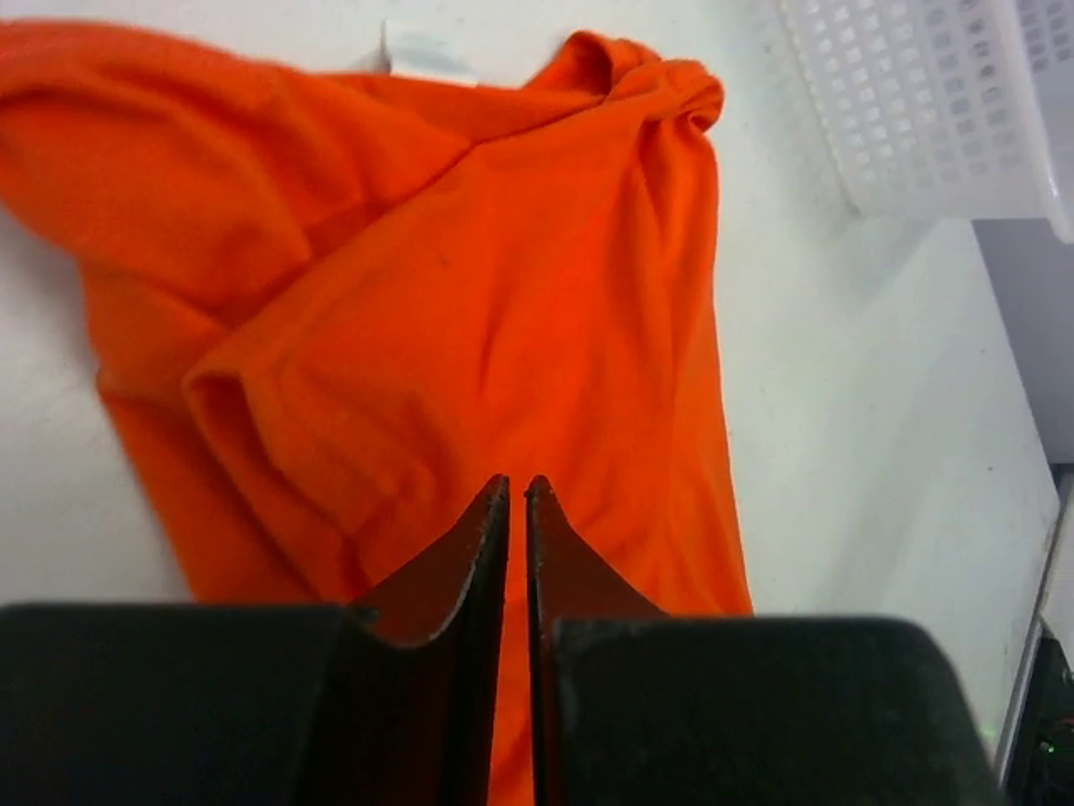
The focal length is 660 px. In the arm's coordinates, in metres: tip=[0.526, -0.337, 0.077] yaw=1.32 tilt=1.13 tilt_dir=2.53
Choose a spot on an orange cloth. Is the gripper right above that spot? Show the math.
Orange cloth: pixel (378, 293)
Where the gripper would land: (415, 516)
Gap right in the image: about -0.017 m
Gap up in the image: about 0.060 m
Image right, in the arm's axes = (cos(yaw), sin(yaw)) = (cos(1.32), sin(1.32)) = (0.248, 0.969)
Image up, in the arm's axes = (-sin(yaw), cos(yaw)) = (-0.969, 0.248)
Move = gap right * image right + gap up * image up = -0.017 * (0.248, 0.969) + 0.060 * (-0.969, 0.248) = (-0.062, -0.002) m
Goal = tip + move = (0.526, -0.337) + (-0.062, -0.002) = (0.464, -0.339) m
Length of the move = sqrt((-0.062)^2 + (-0.002)^2) = 0.062 m
Lined up (within 0.02 m)? 0.062 >= 0.02, so no
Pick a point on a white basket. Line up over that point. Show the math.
White basket: pixel (945, 96)
Where the gripper would land: (415, 516)
Gap right in the image: about 0.235 m
Gap up in the image: about 0.198 m
Image right, in the arm's axes = (cos(yaw), sin(yaw)) = (cos(1.32), sin(1.32)) = (0.248, 0.969)
Image up, in the arm's axes = (-sin(yaw), cos(yaw)) = (-0.969, 0.248)
Move = gap right * image right + gap up * image up = 0.235 * (0.248, 0.969) + 0.198 * (-0.969, 0.248) = (-0.134, 0.277) m
Goal = tip + move = (0.526, -0.337) + (-0.134, 0.277) = (0.392, -0.060) m
Length of the move = sqrt((-0.134)^2 + 0.277^2) = 0.308 m
Already lined up (within 0.02 m)? 0.308 >= 0.02, so no
